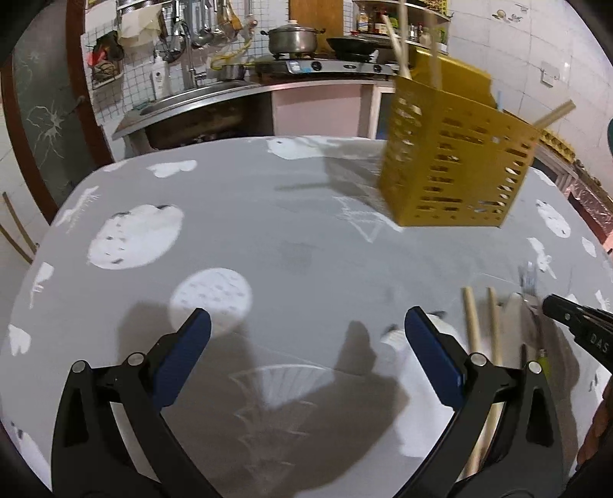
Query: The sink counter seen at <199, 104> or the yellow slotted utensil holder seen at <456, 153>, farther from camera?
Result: The sink counter
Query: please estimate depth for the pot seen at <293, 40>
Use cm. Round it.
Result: Roughly 81 centimetres
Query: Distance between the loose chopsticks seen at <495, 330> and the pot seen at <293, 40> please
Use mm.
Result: Roughly 1246 millimetres
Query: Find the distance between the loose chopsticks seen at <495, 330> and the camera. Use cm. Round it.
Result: Roughly 13 centimetres
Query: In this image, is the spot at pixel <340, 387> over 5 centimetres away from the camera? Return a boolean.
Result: True
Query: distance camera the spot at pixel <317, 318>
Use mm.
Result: Roughly 148 millimetres
